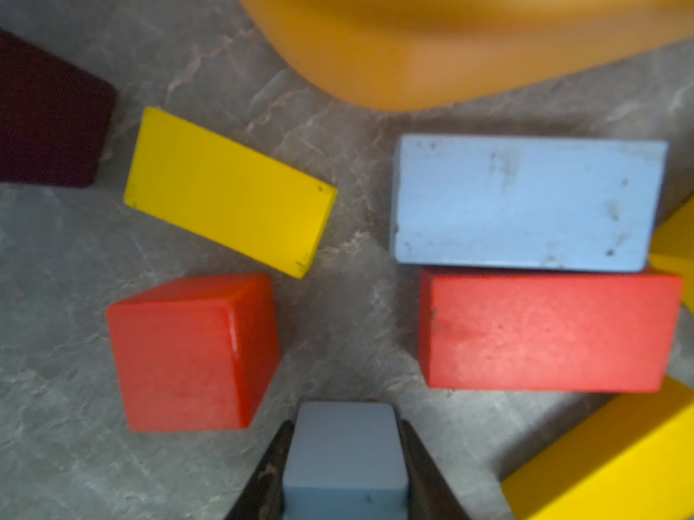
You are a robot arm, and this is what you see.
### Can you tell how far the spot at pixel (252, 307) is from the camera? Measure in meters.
0.072 meters

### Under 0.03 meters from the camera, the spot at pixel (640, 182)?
Nope

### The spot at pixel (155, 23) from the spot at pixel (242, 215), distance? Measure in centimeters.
5.6 centimeters

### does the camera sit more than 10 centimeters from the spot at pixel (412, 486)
Nope

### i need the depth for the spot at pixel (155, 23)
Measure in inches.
3.1 inches

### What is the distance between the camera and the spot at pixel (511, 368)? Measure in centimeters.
7.6 centimeters

